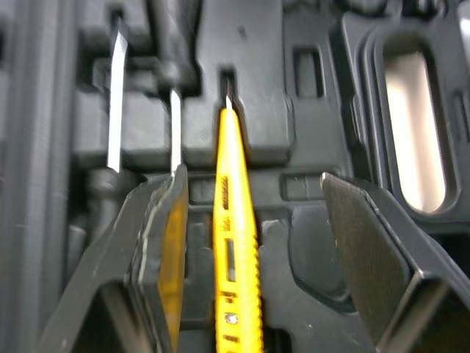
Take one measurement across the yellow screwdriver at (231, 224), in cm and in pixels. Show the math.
Physical span ≈ 1.7 cm
Edge pixels: (212, 225), (255, 223)
Apparent span = sqrt((255 - 212)^2 + (225 - 223)^2) = 43 px
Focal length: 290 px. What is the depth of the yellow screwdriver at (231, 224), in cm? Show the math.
Depth = focal length * physical span / apparent span = 290 * 1.7 / 43 = 11.5 cm
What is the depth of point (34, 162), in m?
0.11
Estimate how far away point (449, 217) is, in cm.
11.1
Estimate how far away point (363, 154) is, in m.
0.12
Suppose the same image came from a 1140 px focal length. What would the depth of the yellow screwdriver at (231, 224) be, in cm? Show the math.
Depth = focal length * physical span / apparent span = 1140 * 1.7 / 43 = 45.1 cm
